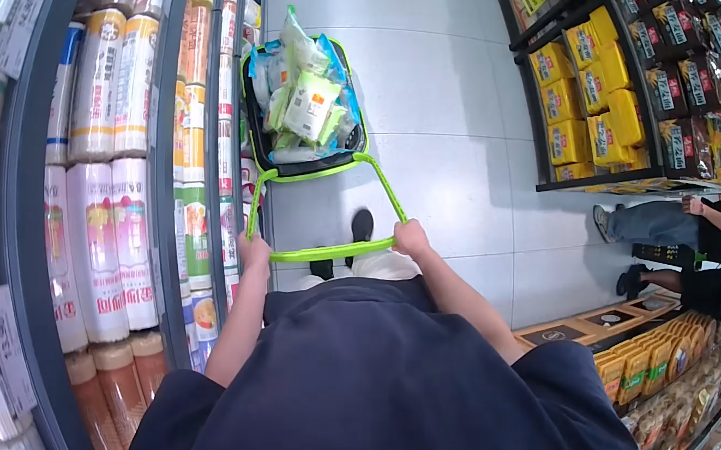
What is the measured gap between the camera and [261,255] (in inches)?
23.94

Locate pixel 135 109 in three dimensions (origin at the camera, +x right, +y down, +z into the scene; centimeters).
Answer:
(-33.3, -18.4, 39.9)

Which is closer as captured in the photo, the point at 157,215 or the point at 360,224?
the point at 157,215

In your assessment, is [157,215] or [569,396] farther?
[157,215]

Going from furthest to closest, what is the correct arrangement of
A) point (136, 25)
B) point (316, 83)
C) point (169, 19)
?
point (316, 83) > point (169, 19) > point (136, 25)

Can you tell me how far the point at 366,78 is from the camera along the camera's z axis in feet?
5.406

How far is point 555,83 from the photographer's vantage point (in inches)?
57.62

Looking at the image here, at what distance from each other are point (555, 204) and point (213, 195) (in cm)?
180.2

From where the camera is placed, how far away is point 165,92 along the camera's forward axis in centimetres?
45.9

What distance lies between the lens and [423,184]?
1.647 m

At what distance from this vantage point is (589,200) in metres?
1.761

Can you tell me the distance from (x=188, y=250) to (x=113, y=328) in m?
0.363

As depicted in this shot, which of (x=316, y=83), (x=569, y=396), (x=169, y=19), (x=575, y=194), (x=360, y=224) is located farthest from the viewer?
(x=575, y=194)

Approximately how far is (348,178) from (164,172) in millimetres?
1092

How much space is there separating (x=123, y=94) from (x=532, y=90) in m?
1.994

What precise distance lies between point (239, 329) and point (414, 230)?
0.384 meters

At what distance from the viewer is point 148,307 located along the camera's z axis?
0.394 meters

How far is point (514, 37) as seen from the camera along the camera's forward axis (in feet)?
5.561

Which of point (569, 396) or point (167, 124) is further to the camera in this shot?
point (167, 124)

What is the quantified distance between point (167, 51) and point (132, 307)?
433 millimetres

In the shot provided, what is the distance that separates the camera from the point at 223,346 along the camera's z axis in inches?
18.02

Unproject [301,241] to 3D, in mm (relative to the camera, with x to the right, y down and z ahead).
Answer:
(-265, 72, 1488)

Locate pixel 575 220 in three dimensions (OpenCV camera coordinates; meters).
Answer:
(1.326, -0.052, 1.746)
